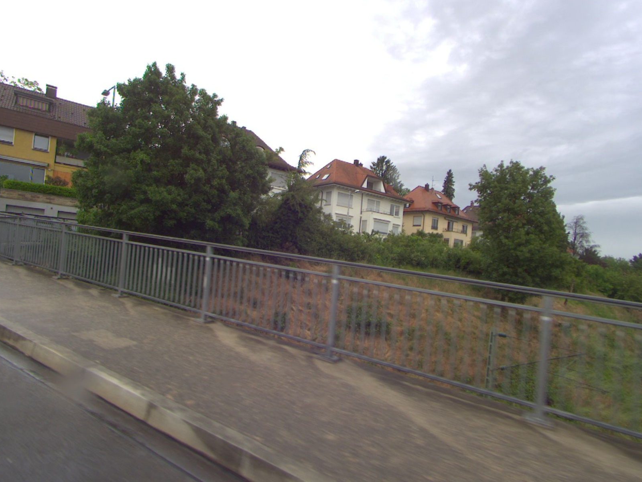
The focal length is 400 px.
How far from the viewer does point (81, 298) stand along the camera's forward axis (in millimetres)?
6826

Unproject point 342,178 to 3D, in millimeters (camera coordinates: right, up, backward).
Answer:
(2992, 8617, -57777)

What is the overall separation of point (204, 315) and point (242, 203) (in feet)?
17.7

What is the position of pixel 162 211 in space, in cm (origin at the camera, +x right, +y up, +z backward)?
(-650, 118, -1601)

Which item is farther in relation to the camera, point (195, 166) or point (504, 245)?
point (504, 245)

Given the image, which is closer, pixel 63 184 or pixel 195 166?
pixel 195 166

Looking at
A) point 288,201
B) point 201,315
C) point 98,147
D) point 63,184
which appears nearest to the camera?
point 98,147

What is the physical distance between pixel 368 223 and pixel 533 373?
32.2 m

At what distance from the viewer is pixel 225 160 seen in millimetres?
18104

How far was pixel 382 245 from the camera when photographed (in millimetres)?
33442

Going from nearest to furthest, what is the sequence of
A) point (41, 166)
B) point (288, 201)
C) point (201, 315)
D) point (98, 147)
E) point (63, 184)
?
point (98, 147)
point (201, 315)
point (288, 201)
point (63, 184)
point (41, 166)

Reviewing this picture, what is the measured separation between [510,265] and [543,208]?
5896mm

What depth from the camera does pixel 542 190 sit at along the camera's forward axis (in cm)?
3294

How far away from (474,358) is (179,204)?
20469mm

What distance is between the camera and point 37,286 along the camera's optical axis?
7.42m

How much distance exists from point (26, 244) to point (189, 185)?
7.40 m

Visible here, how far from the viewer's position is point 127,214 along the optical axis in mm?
15470

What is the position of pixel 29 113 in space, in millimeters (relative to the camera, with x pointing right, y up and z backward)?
(-25240, 10559, -33608)

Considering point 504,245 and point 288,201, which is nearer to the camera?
point 288,201

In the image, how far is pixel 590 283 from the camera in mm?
59085

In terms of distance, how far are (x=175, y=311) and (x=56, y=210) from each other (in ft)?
62.5

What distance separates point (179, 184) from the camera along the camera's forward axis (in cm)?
1915

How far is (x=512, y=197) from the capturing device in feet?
107
